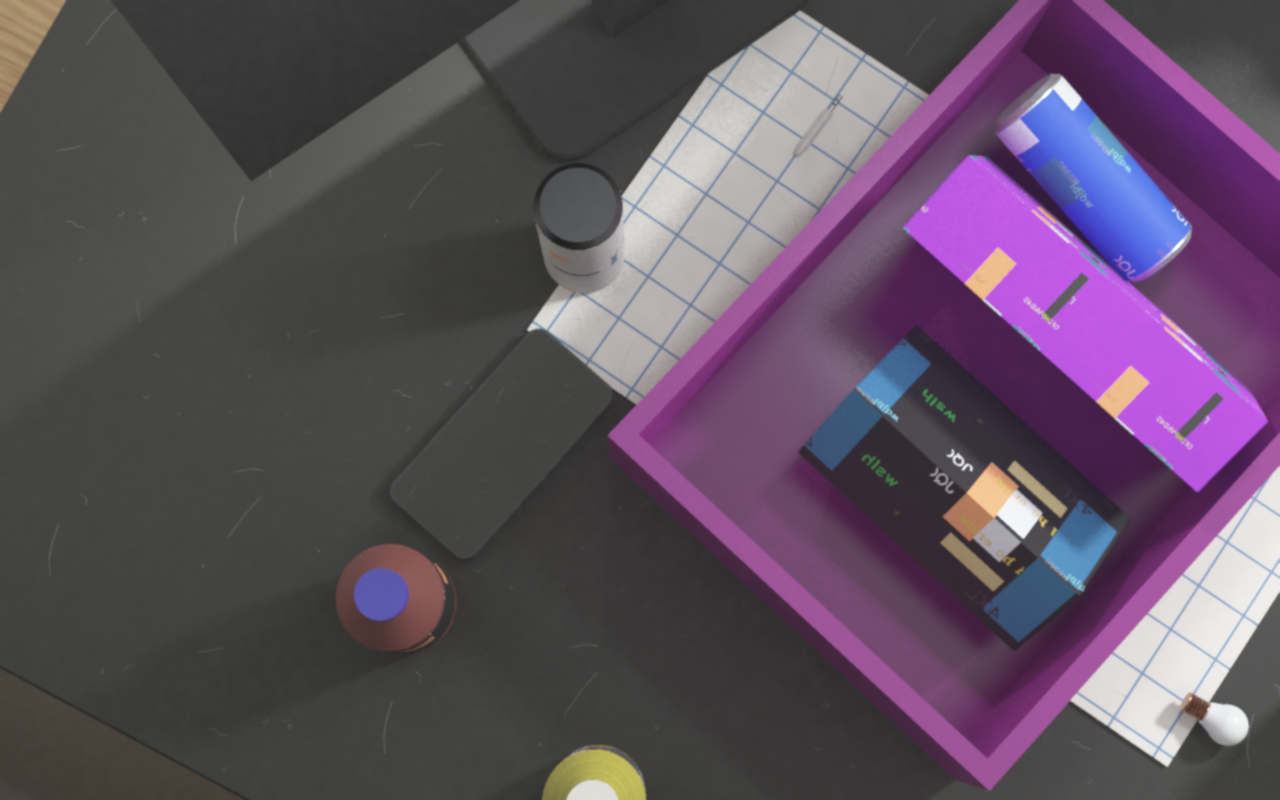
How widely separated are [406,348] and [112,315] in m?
0.195

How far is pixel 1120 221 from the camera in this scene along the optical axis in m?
1.188

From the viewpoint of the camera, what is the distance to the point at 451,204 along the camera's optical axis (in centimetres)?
127.6

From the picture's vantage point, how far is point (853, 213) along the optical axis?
1.186 metres

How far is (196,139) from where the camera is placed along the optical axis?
1283 mm

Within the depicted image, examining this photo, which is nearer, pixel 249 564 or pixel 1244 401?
pixel 1244 401

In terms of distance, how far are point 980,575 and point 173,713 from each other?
51.5 centimetres

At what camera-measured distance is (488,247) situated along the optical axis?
4.173 ft

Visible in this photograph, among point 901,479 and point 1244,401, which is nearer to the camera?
point 1244,401

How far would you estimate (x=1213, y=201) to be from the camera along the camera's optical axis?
1.249m

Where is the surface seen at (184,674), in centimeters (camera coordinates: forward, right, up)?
(123.1, -29.1, -17.5)

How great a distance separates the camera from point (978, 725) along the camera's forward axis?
48.13 inches

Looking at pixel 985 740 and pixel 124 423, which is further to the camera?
pixel 124 423

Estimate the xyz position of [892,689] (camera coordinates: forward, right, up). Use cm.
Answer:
(111.1, 14.6, -16.7)

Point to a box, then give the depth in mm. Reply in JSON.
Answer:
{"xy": [966, 488], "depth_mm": 1138}

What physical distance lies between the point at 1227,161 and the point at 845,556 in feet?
1.121

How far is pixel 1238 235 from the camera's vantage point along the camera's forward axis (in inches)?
49.67

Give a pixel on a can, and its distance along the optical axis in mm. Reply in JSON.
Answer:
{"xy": [580, 226], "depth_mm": 1134}

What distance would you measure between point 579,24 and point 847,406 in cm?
32.8
